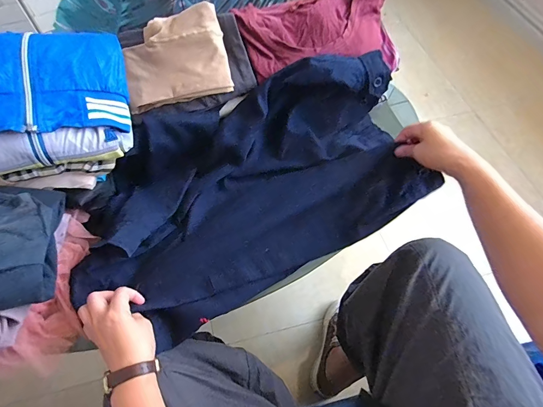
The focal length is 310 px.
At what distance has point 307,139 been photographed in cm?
60.9

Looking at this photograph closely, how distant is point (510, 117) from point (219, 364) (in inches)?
60.85

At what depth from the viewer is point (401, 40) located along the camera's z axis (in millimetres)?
1563

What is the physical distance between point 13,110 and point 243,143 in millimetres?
356

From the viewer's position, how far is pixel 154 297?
454 millimetres

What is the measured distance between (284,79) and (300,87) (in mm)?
34

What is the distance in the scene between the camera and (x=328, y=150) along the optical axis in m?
0.628

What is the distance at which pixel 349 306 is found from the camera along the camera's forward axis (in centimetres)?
66.5

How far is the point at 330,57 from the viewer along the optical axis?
21.68 inches

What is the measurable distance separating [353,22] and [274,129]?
0.840ft

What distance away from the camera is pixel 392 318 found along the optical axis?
54.6 cm

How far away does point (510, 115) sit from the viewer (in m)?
1.412

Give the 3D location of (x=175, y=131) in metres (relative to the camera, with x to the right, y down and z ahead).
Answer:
(-0.171, -0.129, 0.531)

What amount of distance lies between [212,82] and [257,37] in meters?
0.125

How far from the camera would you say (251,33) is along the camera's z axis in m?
0.566

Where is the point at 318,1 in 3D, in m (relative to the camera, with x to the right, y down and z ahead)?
(0.087, -0.387, 0.602)

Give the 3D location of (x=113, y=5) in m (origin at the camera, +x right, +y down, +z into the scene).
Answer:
(-0.447, -0.559, 0.822)

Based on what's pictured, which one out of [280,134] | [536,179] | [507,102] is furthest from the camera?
[507,102]

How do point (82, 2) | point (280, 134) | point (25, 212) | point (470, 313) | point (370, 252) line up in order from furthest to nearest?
point (370, 252), point (82, 2), point (280, 134), point (470, 313), point (25, 212)

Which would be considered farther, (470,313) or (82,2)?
(82,2)

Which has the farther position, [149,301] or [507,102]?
[507,102]

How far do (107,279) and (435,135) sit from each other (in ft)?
1.844

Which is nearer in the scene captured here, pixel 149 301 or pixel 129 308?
pixel 129 308
